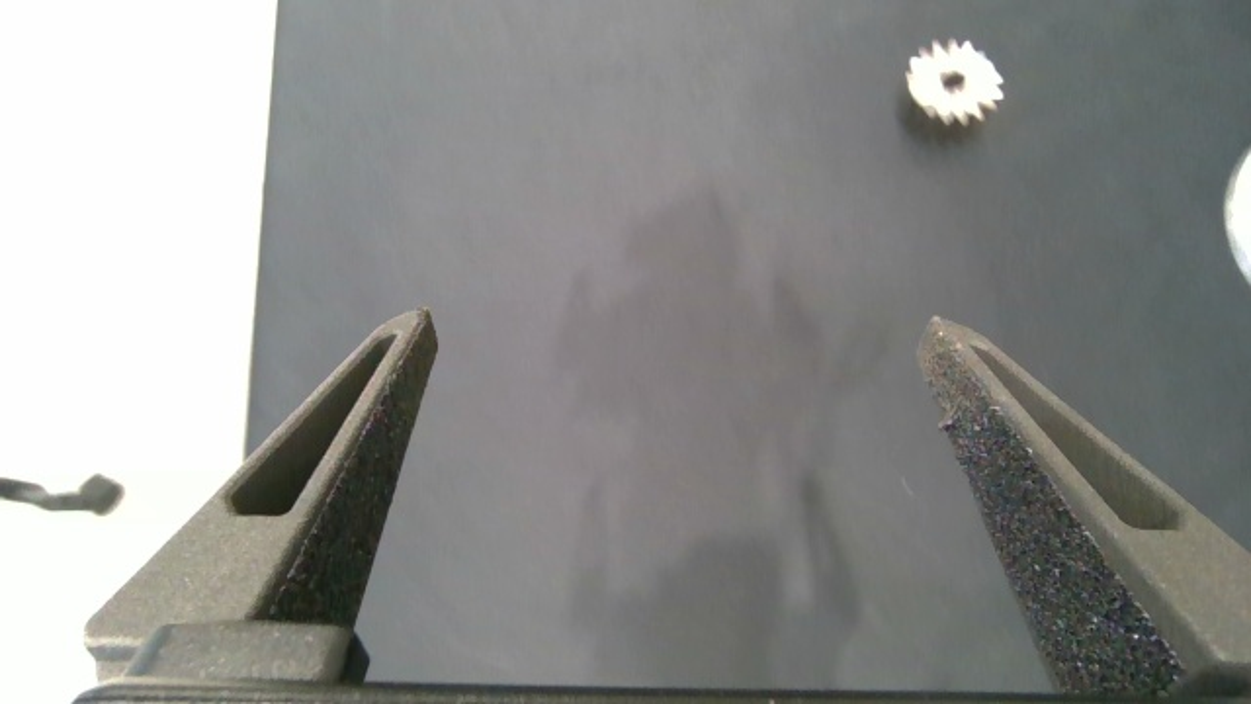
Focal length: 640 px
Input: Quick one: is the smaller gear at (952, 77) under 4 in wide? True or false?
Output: True.
